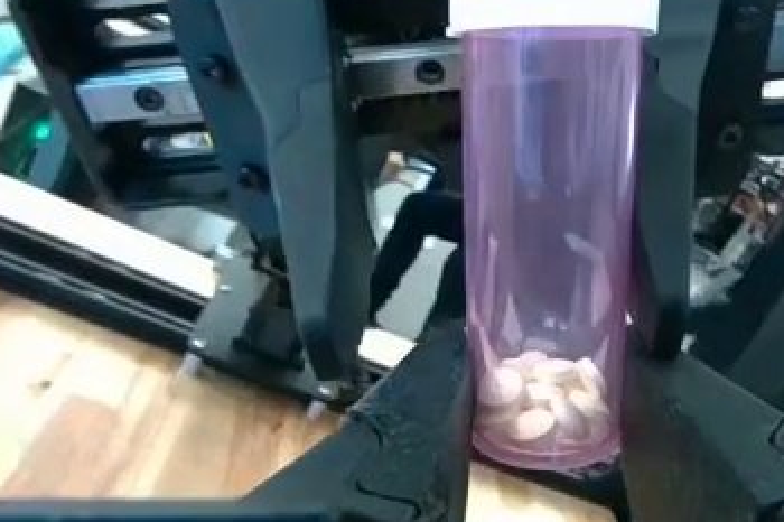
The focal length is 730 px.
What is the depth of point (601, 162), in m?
0.094
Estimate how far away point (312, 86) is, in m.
0.129
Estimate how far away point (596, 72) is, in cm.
9.2
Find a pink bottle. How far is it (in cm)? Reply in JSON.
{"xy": [552, 23], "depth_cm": 9.0}
